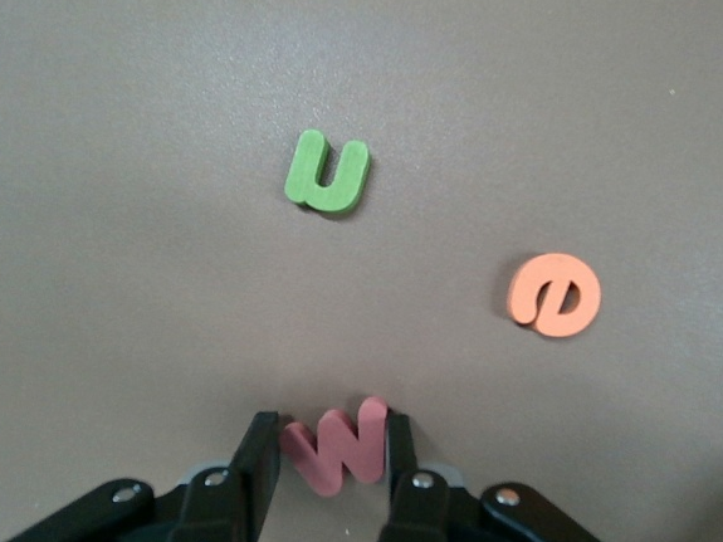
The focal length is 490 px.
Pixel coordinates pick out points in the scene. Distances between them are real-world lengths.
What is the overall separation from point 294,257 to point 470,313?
61 mm

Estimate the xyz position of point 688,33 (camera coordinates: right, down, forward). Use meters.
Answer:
(0.103, -0.075, 0.150)

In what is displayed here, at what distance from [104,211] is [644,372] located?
18.7cm

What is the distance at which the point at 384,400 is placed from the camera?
0.522 ft

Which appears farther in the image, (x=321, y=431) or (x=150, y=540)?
(x=321, y=431)

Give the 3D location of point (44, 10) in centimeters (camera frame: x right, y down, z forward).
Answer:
(-11.4, -9.4, 17.5)

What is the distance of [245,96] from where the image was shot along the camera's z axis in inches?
6.53

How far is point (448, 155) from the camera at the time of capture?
6.22 inches

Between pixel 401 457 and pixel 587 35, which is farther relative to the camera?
pixel 587 35

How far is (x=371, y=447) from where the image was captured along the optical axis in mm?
153

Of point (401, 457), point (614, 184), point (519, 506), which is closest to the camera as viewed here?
point (519, 506)

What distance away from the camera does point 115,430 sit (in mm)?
169

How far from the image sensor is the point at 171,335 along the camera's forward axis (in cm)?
16.8

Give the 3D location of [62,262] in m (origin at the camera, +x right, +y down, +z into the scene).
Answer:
(-0.106, -0.003, 0.172)

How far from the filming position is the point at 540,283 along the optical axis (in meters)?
0.148

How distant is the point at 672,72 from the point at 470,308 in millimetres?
98

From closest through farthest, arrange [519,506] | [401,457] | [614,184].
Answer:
[519,506]
[401,457]
[614,184]

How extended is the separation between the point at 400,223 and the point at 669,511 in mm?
123

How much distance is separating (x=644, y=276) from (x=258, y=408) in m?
0.132

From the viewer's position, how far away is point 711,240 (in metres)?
0.149

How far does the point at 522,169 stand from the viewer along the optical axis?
0.509ft

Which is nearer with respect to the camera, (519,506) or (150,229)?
(519,506)

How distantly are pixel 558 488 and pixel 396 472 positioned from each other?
6.3cm
